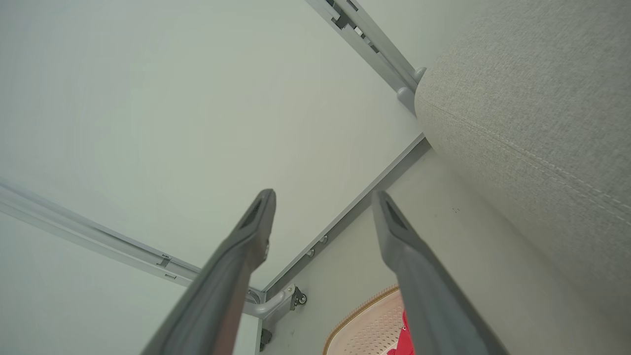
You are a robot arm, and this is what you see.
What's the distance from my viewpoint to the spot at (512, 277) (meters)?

0.436

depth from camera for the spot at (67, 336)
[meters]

0.542

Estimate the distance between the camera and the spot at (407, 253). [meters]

0.076

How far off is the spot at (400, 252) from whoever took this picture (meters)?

0.080

